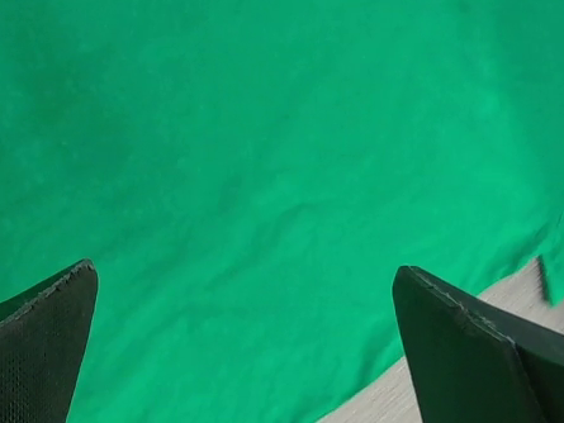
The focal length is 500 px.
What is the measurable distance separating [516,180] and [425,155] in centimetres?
10.7

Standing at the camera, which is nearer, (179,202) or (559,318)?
(179,202)

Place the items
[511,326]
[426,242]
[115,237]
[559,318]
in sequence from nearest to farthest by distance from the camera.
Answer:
[511,326] < [115,237] < [426,242] < [559,318]

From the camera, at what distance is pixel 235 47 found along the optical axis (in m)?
0.261

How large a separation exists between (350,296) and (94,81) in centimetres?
21.1

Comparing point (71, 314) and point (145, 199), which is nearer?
point (71, 314)

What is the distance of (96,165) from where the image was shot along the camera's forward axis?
0.775 ft

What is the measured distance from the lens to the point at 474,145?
37.1 cm

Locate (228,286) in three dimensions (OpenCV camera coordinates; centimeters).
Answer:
(-3.1, 4.4, 28.9)

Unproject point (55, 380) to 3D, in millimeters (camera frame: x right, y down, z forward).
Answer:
(-53, 39, 113)

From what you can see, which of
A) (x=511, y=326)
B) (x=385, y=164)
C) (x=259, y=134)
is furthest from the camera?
(x=385, y=164)

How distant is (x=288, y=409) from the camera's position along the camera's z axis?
33.1cm

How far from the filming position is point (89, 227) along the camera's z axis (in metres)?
0.241

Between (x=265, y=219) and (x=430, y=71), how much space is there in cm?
15.2

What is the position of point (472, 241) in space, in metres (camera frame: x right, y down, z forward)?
(0.147, 0.023, 0.393)

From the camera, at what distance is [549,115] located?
1.353 ft

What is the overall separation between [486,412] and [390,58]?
261 mm

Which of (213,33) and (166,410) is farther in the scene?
(166,410)

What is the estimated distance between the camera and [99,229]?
0.243 meters

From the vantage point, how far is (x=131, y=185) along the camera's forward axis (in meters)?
0.247

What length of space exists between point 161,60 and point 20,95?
0.221 ft

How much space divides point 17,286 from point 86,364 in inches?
2.19

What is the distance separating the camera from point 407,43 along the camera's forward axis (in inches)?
12.60
